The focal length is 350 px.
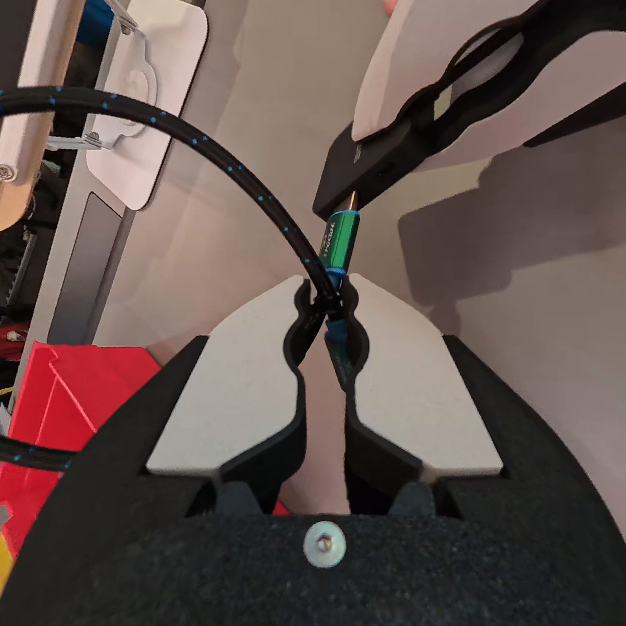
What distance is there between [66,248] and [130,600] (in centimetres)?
60.3

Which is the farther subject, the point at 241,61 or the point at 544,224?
the point at 241,61

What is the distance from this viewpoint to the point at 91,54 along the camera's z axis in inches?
72.78

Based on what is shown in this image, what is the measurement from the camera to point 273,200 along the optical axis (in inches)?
4.55

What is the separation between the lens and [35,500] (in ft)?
1.346

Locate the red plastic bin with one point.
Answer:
[66, 396]

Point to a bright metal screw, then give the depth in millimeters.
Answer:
[324,543], 52 millimeters

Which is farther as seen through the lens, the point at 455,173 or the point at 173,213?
the point at 173,213

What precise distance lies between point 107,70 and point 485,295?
53.9cm

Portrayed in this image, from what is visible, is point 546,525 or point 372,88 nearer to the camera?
point 546,525

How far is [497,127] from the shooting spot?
0.405 feet

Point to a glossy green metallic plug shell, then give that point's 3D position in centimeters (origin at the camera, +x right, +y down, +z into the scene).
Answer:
(340, 240), at (1.1, -2.9, 13.7)

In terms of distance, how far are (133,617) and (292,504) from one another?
0.287 m

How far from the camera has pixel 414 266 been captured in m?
0.239

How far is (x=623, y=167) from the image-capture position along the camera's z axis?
6.87 inches

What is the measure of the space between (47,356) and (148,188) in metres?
0.206

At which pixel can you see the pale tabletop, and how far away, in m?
[565, 338], 0.191 m

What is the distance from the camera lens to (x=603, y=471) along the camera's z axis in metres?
0.183

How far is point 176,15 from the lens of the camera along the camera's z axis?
37.3 centimetres

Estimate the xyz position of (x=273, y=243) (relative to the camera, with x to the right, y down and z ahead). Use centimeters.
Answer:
(-3.4, -6.3, 31.0)

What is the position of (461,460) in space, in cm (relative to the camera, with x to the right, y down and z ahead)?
(2.8, 2.7, 6.3)
